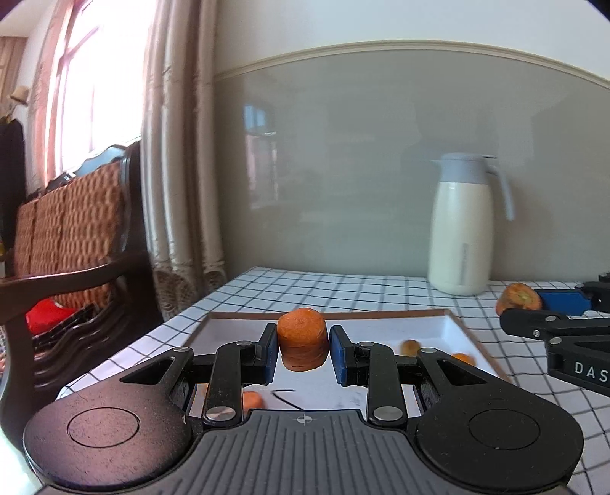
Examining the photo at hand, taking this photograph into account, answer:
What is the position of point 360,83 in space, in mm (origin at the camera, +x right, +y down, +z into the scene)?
(127, -414, 555)

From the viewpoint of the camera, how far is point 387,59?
1.699 ft

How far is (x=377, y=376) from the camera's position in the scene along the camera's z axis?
0.080 m

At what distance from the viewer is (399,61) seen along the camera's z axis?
51.0 cm

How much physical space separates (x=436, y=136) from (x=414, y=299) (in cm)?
35.7

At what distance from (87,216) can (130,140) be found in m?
0.288

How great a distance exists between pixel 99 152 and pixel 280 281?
885 mm

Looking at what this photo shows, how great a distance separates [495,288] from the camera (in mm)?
507

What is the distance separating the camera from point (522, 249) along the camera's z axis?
0.522 meters

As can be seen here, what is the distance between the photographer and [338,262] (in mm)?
679

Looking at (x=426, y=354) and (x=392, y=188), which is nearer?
(x=426, y=354)

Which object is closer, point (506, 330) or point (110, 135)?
point (506, 330)

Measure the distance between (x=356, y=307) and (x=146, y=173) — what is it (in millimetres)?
597

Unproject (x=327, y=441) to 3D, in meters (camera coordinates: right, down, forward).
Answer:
(0.005, 0.038, 0.052)

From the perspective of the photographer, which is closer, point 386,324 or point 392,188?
point 386,324

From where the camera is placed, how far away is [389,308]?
18.43 inches

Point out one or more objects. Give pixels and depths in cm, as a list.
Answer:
- smooth orange carrot cylinder (303,339): 13.5 cm
- shallow white brown-rimmed tray (456,326): 31.7 cm

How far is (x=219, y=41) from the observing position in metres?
0.632
